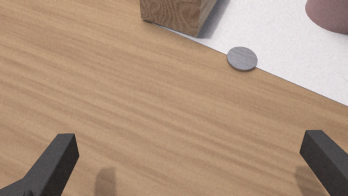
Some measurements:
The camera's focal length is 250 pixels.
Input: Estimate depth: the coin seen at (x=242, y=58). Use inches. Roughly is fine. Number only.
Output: 8
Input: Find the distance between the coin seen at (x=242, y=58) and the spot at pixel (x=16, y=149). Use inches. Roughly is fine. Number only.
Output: 6
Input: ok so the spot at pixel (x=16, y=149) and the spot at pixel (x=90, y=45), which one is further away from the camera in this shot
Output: spot at pixel (x=90, y=45)
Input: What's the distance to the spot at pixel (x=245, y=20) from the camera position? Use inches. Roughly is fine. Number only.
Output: 9
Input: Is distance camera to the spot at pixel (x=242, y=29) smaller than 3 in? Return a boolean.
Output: false
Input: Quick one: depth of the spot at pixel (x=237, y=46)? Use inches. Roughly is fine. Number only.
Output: 8
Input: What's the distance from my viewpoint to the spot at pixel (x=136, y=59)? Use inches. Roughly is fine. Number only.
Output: 8
